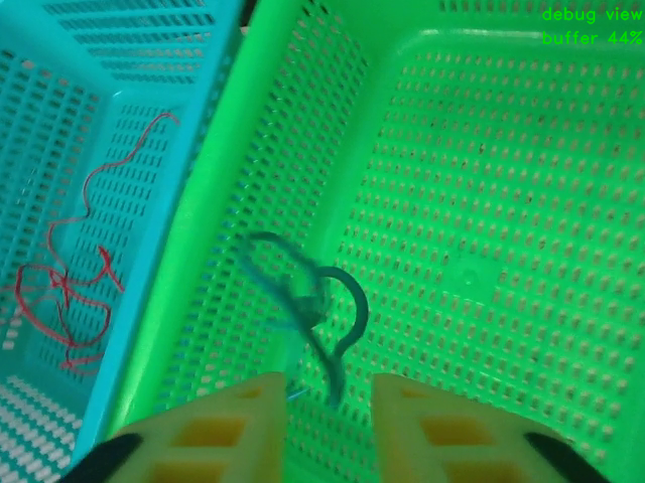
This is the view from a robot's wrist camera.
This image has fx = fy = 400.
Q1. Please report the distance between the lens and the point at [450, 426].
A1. 72 millimeters

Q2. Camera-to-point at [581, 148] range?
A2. 217 millimeters

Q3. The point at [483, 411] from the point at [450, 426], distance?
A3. 7 millimeters

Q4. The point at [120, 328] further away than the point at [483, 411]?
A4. yes

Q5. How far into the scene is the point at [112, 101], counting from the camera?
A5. 385 millimeters

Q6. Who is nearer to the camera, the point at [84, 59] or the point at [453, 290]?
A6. the point at [453, 290]

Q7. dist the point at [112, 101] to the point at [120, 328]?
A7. 289 millimeters

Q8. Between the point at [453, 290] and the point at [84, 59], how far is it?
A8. 372 millimeters

